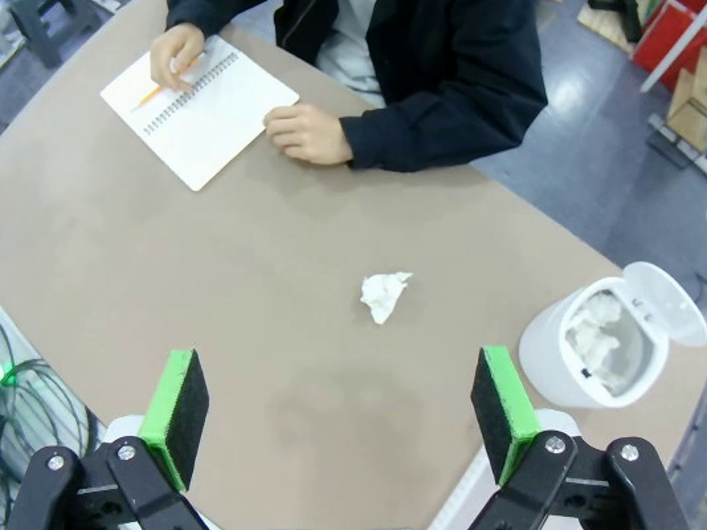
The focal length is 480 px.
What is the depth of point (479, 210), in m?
0.66
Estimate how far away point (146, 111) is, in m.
0.68
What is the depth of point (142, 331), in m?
0.58
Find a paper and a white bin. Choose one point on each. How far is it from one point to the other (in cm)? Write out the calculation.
Paper: at (383, 290), depth ≈ 61.5 cm
White bin: at (659, 313), depth ≈ 47.1 cm
Gap across the image ≈ 30.7 cm
Depth gap = 61.5 - 47.1 = 14.4 cm
Straight-line distance = √(gap across the image² + depth gap²) = √(30.7² + 14.4²) = 33.9 cm
